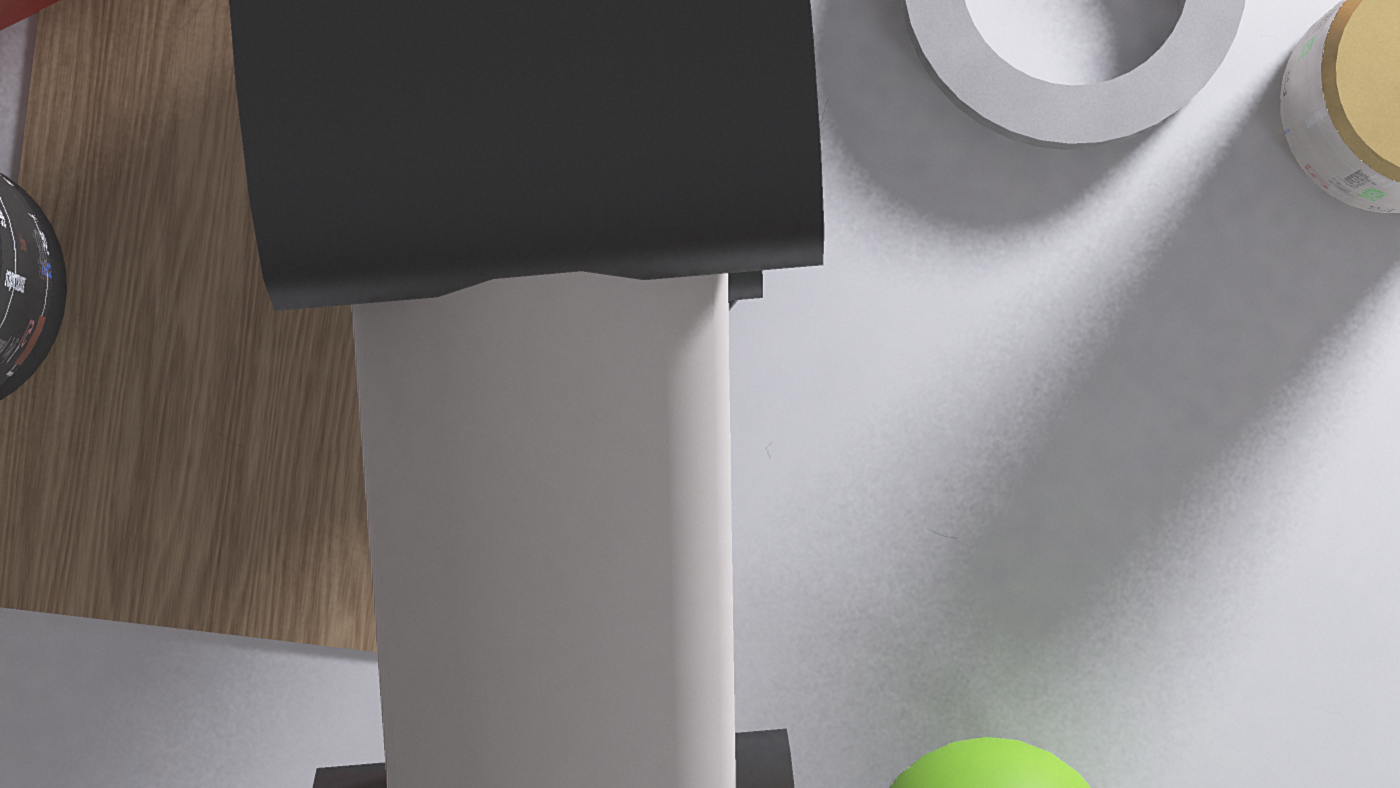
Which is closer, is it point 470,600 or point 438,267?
point 438,267

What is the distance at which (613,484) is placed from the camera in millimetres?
968

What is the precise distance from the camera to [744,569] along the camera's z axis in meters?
1.595

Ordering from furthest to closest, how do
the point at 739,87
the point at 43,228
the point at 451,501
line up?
the point at 43,228 → the point at 451,501 → the point at 739,87

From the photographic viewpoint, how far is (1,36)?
5.248 ft

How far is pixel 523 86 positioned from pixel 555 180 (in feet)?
0.066

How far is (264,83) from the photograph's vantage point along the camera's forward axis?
0.894m

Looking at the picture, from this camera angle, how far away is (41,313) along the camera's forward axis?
5.059 ft

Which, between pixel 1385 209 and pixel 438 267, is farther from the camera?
pixel 1385 209

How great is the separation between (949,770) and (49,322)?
0.330 m

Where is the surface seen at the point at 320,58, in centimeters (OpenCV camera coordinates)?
(-7.1, -6.3, 89.5)

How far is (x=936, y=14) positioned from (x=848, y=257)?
87 millimetres

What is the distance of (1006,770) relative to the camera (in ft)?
5.017

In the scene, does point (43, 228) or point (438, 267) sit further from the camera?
point (43, 228)

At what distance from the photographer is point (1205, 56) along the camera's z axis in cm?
157.8

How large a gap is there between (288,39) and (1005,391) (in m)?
0.728

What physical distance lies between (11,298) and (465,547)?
1.711ft

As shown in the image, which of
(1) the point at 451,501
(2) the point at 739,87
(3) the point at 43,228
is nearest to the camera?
(2) the point at 739,87

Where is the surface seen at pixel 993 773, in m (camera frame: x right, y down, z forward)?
(0.094, 0.122, 1.528)

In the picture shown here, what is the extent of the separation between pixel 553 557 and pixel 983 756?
578 millimetres

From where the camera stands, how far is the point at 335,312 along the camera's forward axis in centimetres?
159.5

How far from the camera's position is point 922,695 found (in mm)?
1594

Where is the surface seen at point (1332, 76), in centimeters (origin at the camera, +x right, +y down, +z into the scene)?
(19.8, -10.0, 149.2)
